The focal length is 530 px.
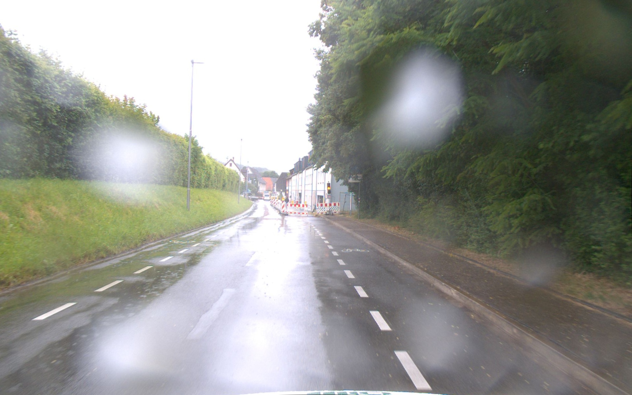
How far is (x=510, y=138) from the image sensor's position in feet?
36.6

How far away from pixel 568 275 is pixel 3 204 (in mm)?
11133

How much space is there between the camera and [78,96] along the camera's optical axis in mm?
19489

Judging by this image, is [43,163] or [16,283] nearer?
[16,283]

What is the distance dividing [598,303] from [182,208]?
73.5 feet

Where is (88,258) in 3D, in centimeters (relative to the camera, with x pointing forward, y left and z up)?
(1173, 514, -136)

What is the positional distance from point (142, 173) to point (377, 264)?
20.4m

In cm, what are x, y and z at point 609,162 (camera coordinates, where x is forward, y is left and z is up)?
(789, -428, 45)

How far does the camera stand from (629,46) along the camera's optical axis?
8.56 metres

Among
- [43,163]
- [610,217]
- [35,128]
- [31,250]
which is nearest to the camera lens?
[610,217]

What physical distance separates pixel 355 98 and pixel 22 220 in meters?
11.7

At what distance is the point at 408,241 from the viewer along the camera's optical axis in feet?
58.2

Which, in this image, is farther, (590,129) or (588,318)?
(590,129)

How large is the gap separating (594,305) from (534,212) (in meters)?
3.41

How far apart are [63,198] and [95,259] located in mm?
3249

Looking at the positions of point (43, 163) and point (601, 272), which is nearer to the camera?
point (601, 272)

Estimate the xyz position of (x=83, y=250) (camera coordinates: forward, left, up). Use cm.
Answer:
(1174, 524, -118)

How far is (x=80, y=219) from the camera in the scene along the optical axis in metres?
13.9

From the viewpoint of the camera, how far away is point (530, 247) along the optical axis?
37.0 ft

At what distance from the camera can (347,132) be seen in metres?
25.2

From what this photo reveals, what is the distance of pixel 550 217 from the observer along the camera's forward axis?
1001 cm

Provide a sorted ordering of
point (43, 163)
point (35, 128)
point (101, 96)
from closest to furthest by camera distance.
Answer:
1. point (35, 128)
2. point (43, 163)
3. point (101, 96)

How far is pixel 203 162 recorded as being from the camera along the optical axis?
2085 inches
